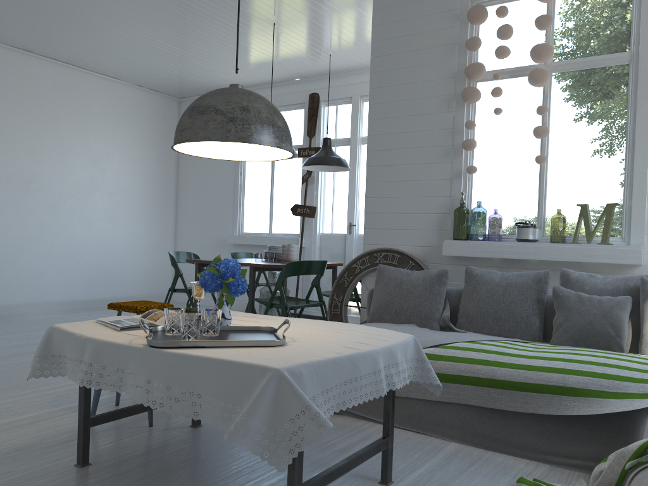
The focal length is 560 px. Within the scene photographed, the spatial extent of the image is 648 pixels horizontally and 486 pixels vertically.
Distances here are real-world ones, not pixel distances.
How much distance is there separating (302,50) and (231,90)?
5114 millimetres

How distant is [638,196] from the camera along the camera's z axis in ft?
13.4

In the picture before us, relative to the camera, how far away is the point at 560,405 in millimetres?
3009

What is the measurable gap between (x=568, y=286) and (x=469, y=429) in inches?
51.8

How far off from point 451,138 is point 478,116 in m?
0.29

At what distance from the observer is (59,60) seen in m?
8.19

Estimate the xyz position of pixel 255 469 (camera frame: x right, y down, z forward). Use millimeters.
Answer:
(-346, 1093, 2831)

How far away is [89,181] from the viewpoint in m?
8.73

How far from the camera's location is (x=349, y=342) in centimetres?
255

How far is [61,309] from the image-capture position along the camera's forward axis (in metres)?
8.41

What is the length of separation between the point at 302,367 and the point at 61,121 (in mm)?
7681

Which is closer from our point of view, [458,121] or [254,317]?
[254,317]

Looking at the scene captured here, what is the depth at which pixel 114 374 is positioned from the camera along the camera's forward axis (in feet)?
7.73

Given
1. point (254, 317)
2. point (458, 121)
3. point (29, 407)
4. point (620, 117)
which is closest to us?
point (254, 317)

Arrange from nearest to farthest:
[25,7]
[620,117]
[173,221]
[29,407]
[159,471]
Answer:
[159,471] < [29,407] < [620,117] < [25,7] < [173,221]

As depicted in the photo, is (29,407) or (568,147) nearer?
(29,407)

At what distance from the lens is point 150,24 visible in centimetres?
668

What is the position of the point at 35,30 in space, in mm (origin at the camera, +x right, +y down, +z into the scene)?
(-3602, -2780, 7012)

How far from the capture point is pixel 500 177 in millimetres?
4731

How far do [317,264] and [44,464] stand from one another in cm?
305

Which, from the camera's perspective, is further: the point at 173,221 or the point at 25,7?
the point at 173,221

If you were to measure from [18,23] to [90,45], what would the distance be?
0.90 metres

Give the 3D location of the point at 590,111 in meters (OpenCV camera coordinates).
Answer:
(2.06, -1.10, 4.35)
